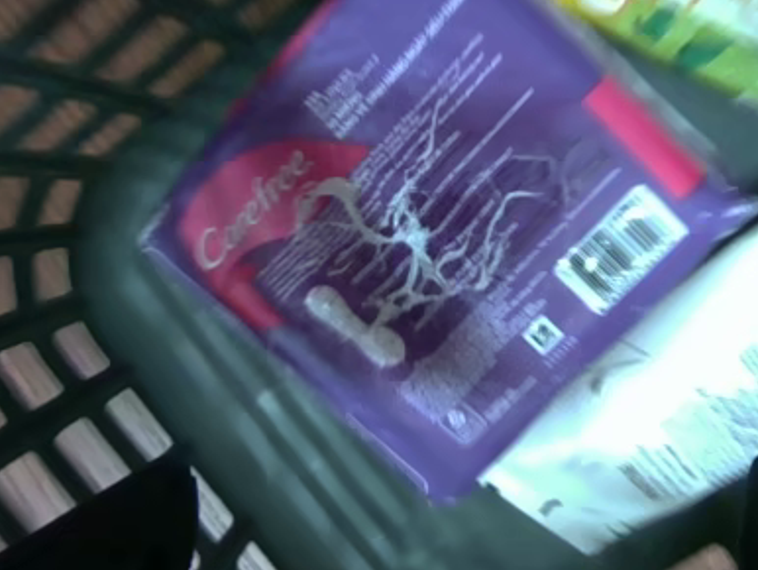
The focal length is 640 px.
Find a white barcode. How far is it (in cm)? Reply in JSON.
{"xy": [637, 234], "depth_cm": 17.8}
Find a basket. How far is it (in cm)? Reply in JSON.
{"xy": [55, 36], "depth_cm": 15.5}
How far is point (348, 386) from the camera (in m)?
0.19
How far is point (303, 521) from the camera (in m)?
0.25
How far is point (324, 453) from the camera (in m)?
0.24
